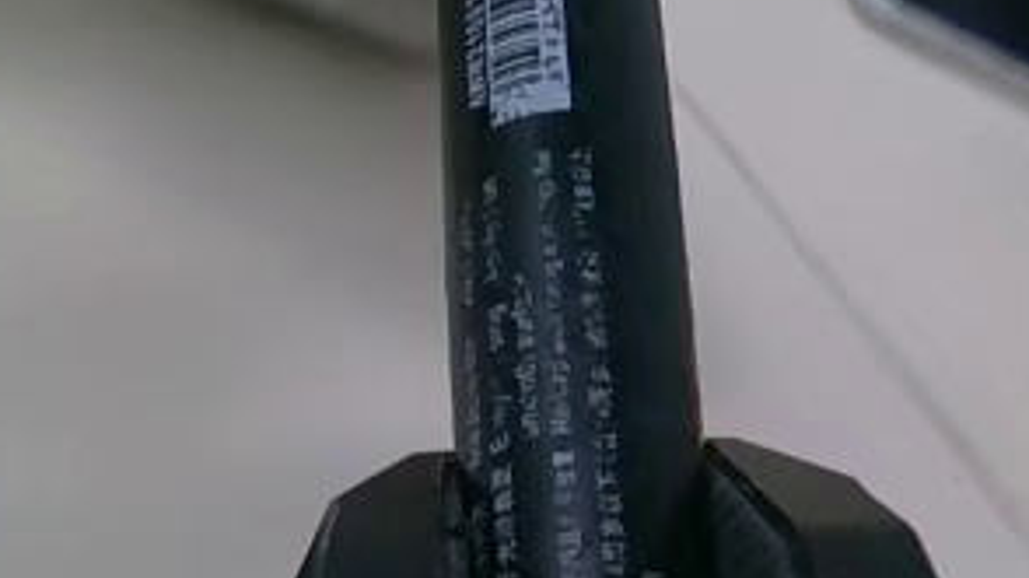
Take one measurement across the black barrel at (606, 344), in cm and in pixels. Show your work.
Real span: about 1.6 cm
Opposite edges: (454, 357), (691, 338)
Span in the image = sqrt((691 - 454)^2 + (357 - 338)^2) = 238 px
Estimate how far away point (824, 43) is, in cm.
38.7
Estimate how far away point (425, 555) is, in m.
0.079
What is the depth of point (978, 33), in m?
0.407
